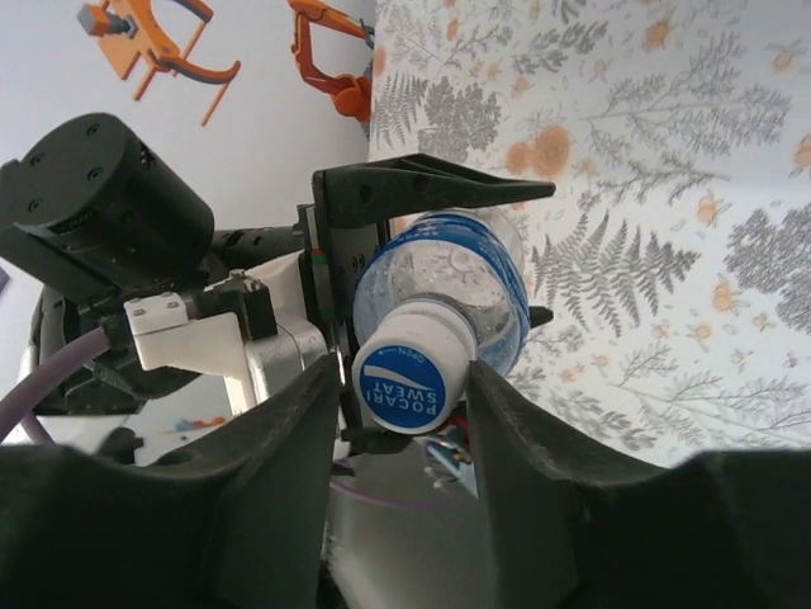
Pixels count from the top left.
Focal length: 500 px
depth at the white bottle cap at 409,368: 13cm
